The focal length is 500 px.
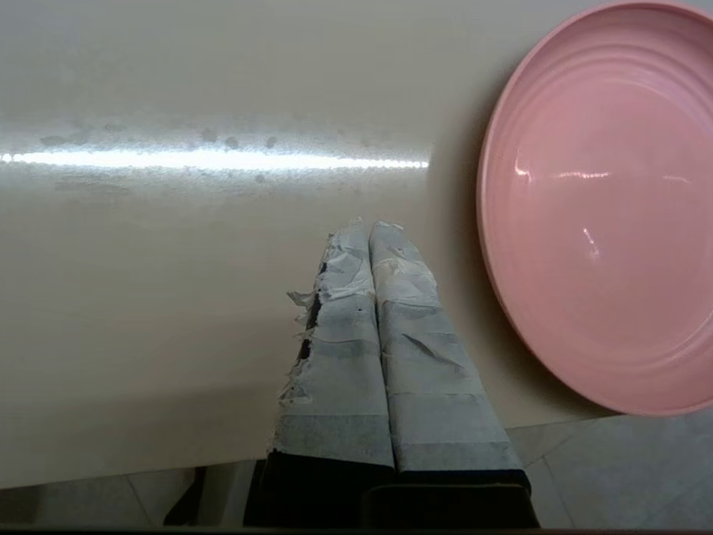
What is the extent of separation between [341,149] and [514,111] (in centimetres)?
9.1

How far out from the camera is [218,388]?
0.209 m

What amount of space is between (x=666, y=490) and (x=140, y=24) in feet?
5.543

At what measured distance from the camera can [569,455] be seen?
131.5 cm

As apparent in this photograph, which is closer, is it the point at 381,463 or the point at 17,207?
the point at 381,463

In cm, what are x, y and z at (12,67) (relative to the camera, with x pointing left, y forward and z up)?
(13.6, 18.7, 7.9)

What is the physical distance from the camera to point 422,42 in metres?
0.243

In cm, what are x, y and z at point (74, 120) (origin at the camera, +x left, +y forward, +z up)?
(11.4, 19.4, 5.9)

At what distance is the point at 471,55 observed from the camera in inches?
9.87

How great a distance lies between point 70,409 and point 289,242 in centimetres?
11.2

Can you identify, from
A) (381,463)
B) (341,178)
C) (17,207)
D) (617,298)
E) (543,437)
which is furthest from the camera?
(543,437)

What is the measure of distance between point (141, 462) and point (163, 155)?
0.128m

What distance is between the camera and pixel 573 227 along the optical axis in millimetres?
267

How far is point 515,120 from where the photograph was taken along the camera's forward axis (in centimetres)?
25.4

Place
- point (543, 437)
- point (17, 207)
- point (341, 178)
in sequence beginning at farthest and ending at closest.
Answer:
point (543, 437), point (341, 178), point (17, 207)

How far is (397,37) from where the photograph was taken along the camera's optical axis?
0.783ft

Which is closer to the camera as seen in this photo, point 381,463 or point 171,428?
point 381,463

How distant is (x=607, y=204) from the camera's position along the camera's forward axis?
274mm

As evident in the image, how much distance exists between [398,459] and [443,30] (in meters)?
0.226

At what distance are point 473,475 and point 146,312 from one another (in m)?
0.165

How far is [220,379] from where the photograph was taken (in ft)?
0.688

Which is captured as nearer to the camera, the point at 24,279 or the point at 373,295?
the point at 373,295

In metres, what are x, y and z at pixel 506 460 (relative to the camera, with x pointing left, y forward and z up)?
(-0.023, 0.078, -0.030)
